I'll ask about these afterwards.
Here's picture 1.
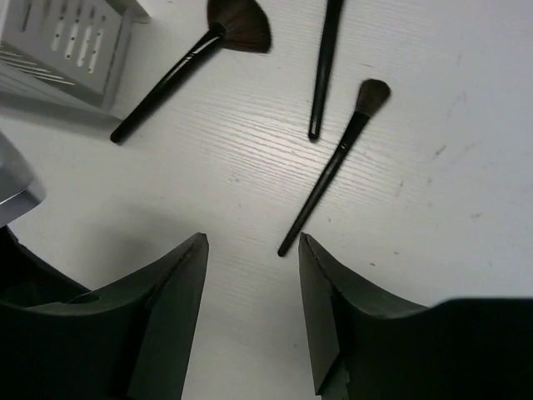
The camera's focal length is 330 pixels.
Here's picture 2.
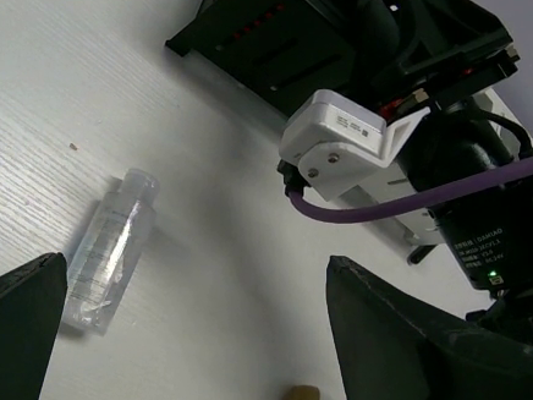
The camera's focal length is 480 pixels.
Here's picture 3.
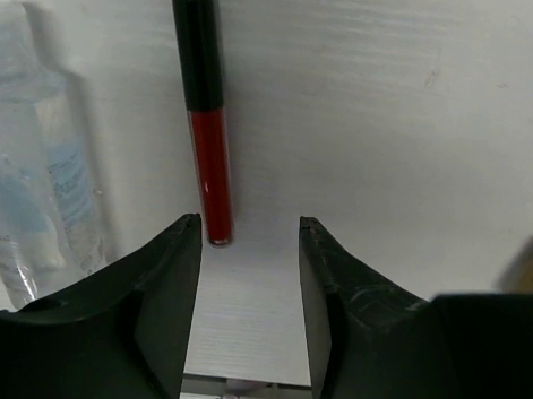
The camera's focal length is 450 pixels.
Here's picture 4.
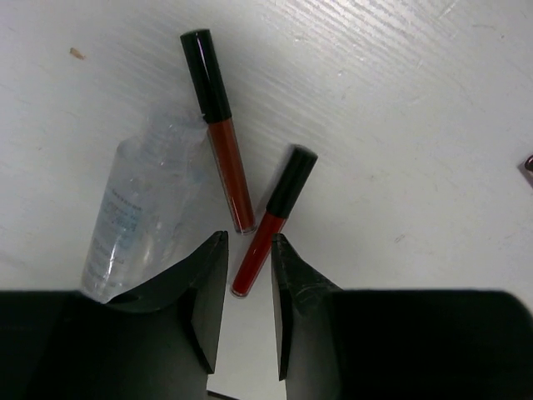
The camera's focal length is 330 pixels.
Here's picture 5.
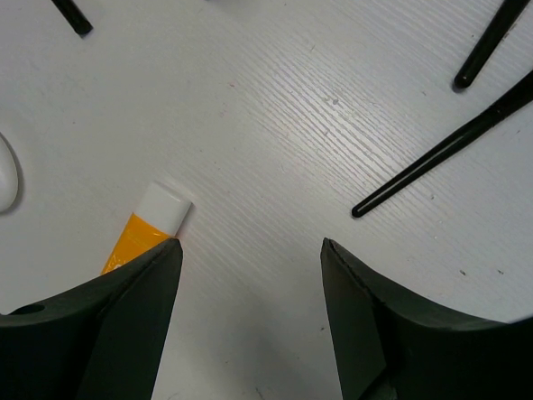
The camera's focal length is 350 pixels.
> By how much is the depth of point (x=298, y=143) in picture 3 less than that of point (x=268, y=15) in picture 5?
8.0 centimeters
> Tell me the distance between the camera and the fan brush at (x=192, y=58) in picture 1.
30.1 centimeters
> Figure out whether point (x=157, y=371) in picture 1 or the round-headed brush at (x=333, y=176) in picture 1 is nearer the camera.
point (x=157, y=371) in picture 1
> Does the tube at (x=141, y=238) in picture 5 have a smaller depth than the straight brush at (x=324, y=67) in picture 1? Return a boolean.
true
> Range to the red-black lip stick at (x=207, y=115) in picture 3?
15.5 centimeters
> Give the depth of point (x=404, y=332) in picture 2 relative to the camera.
9.2 centimeters
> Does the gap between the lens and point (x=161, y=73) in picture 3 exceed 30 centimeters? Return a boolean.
false
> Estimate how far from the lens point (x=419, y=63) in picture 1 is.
27.6 centimeters
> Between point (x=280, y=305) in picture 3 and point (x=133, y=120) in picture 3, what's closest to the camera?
point (x=133, y=120) in picture 3
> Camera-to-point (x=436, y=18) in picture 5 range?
23.2 centimeters
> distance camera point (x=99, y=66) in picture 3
15.7 centimeters
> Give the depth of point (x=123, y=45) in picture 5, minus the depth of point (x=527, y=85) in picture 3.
11.9 centimeters
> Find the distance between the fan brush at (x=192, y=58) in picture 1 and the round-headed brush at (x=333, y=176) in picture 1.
17.0 centimeters
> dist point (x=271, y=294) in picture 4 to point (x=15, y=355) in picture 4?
20.1 centimeters
